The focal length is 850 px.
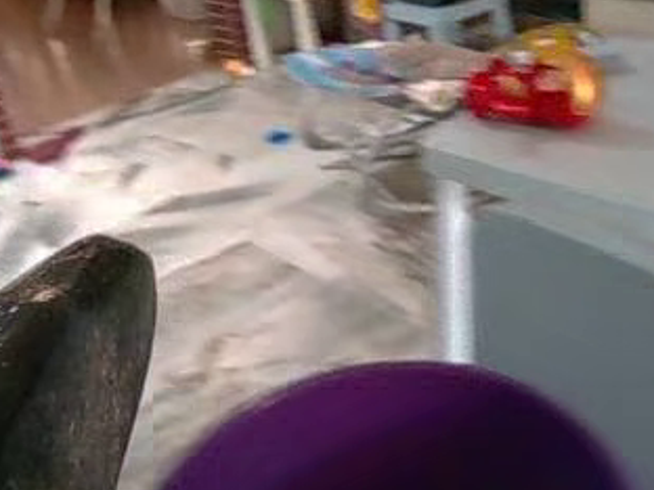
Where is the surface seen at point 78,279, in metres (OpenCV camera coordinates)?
(-0.027, 0.004, 0.093)

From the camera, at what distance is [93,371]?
0.252 feet

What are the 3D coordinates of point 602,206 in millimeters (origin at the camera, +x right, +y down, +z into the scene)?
(314, -43, 962)

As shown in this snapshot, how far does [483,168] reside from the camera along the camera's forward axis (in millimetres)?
1081

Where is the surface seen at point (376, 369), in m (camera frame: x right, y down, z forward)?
(0.031, 0.079, 0.539)

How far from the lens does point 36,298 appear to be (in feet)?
0.297

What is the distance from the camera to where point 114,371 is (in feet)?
0.277

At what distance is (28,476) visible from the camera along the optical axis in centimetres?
6.8

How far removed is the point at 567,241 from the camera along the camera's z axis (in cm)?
58.8

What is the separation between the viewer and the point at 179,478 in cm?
48.3

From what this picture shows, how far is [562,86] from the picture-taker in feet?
3.510

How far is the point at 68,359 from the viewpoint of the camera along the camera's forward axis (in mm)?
72
